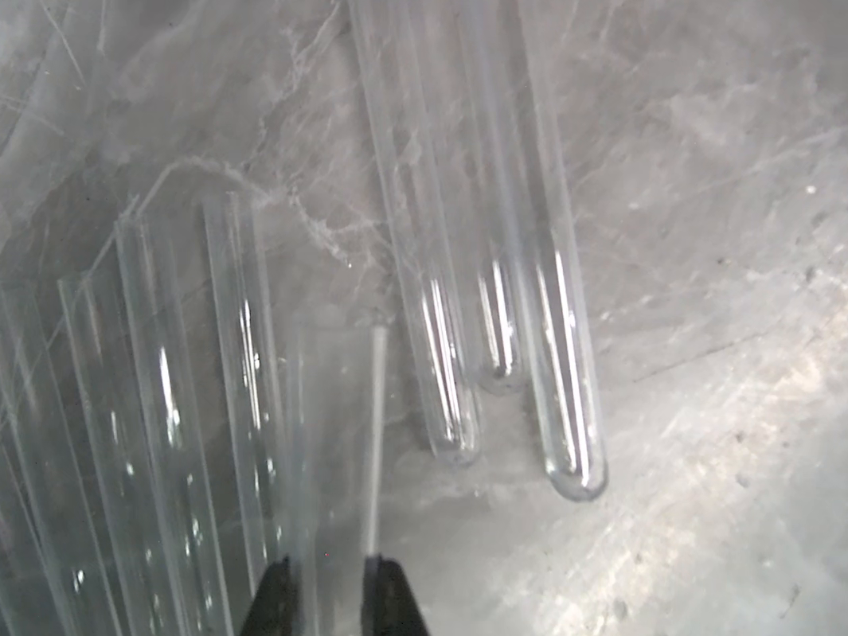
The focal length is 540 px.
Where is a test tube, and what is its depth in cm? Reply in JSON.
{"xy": [525, 192], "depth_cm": 13.6}
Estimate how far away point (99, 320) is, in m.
0.167
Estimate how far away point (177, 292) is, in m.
0.160
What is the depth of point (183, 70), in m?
0.160
